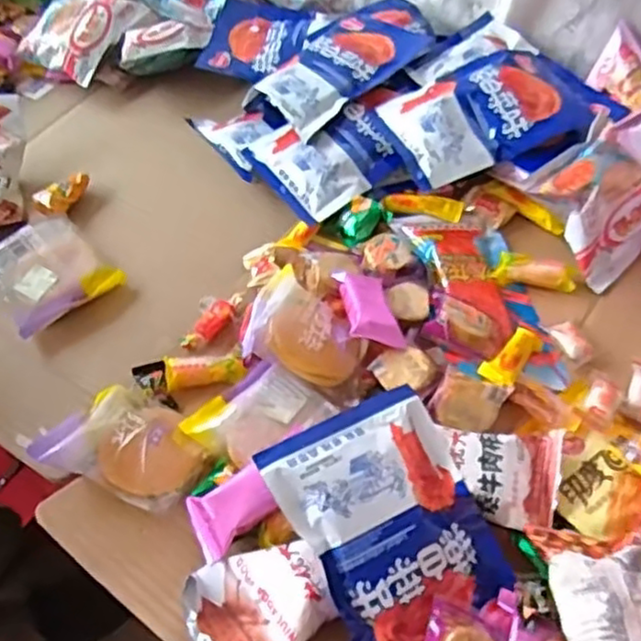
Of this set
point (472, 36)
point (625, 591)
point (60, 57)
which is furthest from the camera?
point (60, 57)

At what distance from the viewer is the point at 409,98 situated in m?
0.65

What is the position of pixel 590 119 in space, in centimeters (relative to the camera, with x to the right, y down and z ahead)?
(23.1, -17.2, 60.6)

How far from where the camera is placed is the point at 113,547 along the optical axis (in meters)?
0.44

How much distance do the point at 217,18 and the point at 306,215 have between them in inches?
11.71

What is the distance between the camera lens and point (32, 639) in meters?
0.84

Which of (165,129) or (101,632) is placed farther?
(101,632)

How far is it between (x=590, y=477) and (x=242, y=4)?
0.61 m

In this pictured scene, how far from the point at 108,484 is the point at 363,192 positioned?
333mm

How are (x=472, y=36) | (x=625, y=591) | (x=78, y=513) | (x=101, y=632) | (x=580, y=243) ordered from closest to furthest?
(x=625, y=591)
(x=78, y=513)
(x=580, y=243)
(x=472, y=36)
(x=101, y=632)

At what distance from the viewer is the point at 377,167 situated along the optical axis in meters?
0.64

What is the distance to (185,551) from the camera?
0.45m

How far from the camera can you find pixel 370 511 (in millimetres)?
415

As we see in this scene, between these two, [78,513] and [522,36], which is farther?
[522,36]

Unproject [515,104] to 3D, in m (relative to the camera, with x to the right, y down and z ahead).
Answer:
(0.170, -0.189, 0.617)

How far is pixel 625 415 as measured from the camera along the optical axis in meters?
0.51

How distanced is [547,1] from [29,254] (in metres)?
0.54

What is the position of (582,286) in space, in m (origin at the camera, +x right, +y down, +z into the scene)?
(0.218, -0.028, 0.584)

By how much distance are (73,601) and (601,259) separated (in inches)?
29.38

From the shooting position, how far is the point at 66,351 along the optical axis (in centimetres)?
58.0

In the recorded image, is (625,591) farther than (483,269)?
No

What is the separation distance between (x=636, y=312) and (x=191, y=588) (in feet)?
1.33

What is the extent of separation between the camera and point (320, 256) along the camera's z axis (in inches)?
23.13
